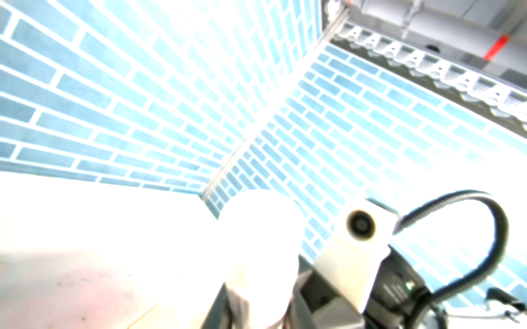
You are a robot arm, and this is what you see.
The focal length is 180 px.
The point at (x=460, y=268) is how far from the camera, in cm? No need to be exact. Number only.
52
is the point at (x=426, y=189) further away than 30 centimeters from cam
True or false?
true
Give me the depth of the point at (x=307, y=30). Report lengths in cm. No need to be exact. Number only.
68
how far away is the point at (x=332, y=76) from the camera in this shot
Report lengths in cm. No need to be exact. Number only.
73
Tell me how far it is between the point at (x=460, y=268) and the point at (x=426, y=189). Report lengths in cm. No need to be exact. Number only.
22
